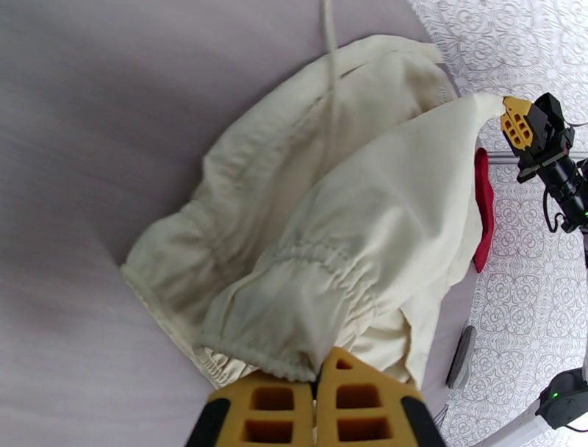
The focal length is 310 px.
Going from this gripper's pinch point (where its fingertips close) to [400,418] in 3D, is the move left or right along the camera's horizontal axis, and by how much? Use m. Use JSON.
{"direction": "right", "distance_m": 0.018}

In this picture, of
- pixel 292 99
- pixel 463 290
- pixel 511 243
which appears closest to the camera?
pixel 292 99

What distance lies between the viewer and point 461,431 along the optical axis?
654 mm

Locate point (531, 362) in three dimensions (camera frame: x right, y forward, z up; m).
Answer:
(0.636, 0.593, -0.399)

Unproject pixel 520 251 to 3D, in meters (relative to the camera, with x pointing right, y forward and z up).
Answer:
(0.601, 0.691, -0.092)

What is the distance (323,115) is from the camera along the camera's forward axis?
0.20 metres

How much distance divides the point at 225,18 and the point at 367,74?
0.452 feet

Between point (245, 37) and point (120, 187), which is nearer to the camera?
point (120, 187)

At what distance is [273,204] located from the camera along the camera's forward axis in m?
0.17

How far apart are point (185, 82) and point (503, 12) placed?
455 millimetres

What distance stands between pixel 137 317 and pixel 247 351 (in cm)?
7.3

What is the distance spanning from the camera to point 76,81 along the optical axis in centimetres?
9.0

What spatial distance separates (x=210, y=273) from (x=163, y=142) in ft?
0.21

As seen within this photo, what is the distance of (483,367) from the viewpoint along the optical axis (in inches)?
26.75

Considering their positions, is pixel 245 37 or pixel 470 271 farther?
pixel 470 271

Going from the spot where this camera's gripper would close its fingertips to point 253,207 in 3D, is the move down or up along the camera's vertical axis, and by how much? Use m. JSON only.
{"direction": "up", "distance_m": 0.054}

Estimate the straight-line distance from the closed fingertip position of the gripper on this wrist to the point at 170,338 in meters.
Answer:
0.08

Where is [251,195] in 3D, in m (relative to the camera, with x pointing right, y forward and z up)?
(-0.027, 0.159, 0.012)

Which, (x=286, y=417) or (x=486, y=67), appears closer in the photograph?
(x=286, y=417)

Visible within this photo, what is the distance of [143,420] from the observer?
0.11 metres

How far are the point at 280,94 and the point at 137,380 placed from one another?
17.6cm

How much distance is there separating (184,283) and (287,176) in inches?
3.32

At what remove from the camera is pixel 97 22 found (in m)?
0.09

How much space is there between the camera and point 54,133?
86 millimetres

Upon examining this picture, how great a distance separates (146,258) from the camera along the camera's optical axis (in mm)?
118

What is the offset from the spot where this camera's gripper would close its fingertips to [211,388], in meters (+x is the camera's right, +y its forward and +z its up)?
(-0.054, 0.057, -0.046)

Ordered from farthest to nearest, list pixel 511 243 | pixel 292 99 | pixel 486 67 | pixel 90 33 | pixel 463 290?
pixel 511 243 → pixel 463 290 → pixel 486 67 → pixel 292 99 → pixel 90 33
